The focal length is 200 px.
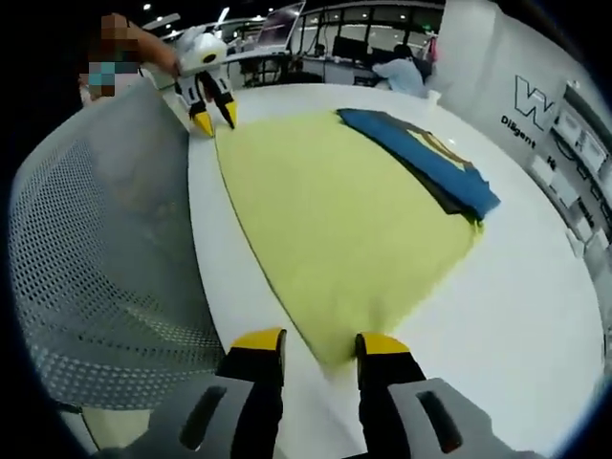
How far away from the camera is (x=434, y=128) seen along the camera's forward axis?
435 millimetres

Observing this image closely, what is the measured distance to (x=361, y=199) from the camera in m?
0.203

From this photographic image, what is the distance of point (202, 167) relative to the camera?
21.6cm

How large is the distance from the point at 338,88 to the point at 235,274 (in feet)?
2.334

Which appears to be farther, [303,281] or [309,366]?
[303,281]

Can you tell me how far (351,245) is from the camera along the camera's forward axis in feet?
0.546

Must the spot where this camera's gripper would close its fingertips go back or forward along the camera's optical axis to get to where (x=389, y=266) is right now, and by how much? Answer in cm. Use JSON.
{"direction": "forward", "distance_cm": 3.0}

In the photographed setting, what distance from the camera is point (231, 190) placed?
0.632ft

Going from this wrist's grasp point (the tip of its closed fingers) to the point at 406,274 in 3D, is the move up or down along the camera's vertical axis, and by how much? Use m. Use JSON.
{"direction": "up", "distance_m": 0.026}

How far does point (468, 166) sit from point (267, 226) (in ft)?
1.294

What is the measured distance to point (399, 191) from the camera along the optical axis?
0.220 metres

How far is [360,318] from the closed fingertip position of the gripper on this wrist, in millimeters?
19

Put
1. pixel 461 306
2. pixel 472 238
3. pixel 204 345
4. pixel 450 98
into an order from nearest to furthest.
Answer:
pixel 204 345 → pixel 461 306 → pixel 472 238 → pixel 450 98

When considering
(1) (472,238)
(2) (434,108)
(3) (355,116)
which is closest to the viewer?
(1) (472,238)

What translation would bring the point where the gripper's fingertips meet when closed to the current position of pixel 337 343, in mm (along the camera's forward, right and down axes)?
(-10, 2, 12)

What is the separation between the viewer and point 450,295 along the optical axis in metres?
0.146

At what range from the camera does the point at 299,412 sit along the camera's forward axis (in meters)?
0.089

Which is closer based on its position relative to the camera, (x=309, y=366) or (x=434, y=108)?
(x=309, y=366)

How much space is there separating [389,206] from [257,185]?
0.140 meters

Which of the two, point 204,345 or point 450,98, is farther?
point 450,98

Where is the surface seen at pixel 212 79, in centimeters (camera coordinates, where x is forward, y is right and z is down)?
(22.6, -17.5, -26.8)

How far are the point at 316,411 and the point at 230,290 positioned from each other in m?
0.101

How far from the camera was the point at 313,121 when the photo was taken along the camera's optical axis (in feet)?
1.048

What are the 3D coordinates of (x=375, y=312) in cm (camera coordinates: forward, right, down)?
(13.3, 4.1, 5.2)

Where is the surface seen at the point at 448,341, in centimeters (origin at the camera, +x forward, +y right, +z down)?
(12.1, 10.5, 8.2)

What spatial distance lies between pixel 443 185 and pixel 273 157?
9.06 inches

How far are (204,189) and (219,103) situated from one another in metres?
0.191
